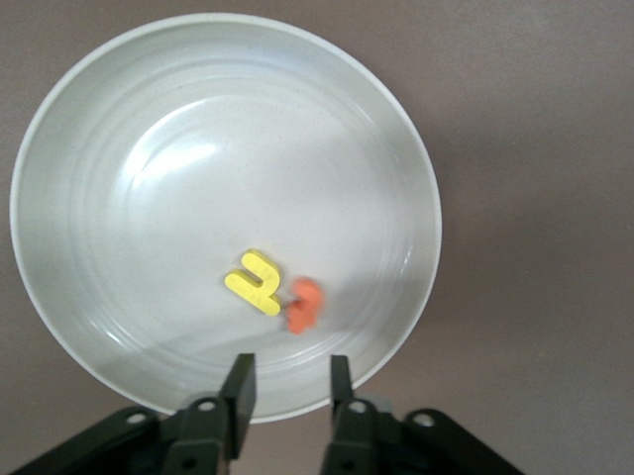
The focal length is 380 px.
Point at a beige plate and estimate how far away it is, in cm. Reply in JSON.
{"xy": [120, 119], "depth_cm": 17.6}
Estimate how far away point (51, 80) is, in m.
0.18
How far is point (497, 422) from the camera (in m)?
0.25
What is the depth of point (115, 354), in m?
0.20
